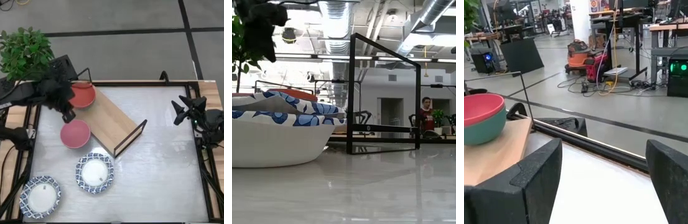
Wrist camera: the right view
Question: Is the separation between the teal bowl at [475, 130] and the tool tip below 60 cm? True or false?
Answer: True

